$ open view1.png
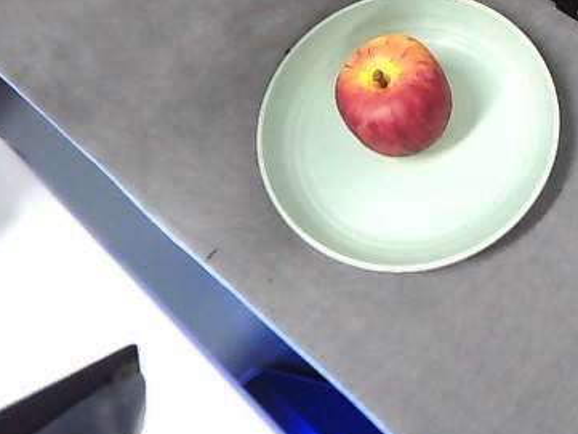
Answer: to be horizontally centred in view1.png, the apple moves left.
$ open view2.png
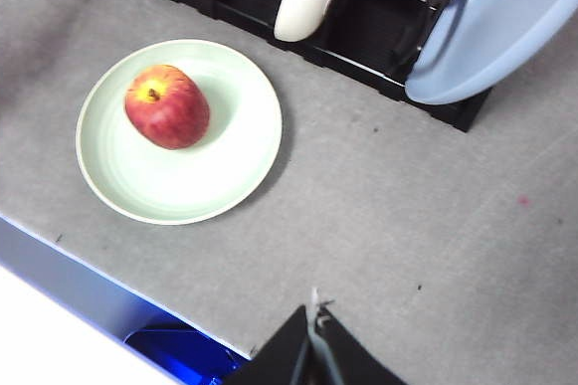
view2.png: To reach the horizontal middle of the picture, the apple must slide right.
